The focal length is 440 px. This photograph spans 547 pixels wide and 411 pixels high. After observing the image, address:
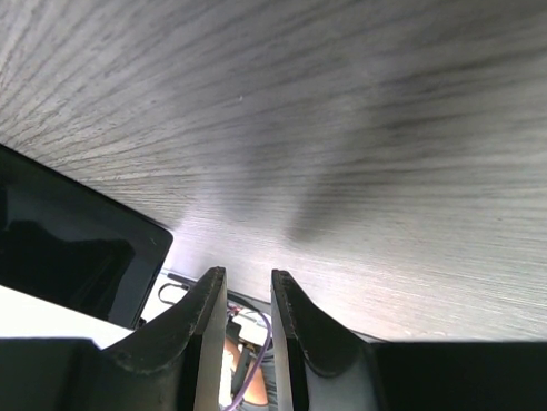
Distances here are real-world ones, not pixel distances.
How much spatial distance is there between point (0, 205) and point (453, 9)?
0.601ft

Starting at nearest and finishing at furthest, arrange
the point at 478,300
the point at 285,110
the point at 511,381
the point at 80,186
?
the point at 511,381 < the point at 285,110 < the point at 478,300 < the point at 80,186

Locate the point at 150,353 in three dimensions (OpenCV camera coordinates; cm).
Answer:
(-2.1, 2.6, 7.3)

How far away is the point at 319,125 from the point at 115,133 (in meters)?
0.057

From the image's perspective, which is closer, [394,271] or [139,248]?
[394,271]

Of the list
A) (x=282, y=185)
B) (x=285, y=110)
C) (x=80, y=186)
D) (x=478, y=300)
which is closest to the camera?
(x=285, y=110)

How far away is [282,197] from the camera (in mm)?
100

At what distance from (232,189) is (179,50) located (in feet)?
0.178

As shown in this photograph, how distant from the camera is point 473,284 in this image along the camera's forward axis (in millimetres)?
108

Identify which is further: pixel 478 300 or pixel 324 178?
pixel 478 300

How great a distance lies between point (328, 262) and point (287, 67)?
0.345 feet

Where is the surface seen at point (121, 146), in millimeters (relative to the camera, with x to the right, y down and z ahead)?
(-38, -15, 108)

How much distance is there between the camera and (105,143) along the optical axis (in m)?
0.110

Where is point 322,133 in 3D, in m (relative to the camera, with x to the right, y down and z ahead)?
(0.007, -0.010, 0.063)

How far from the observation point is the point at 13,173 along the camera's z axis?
0.559 ft

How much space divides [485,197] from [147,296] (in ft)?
0.581

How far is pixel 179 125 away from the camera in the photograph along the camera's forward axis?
3.15 inches

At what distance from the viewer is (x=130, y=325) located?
203 millimetres

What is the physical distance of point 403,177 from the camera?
2.65 inches

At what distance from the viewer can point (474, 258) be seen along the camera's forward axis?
9.0 centimetres

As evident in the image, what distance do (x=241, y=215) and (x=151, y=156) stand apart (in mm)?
35

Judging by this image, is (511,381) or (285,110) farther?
(285,110)

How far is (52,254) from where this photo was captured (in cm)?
18.2
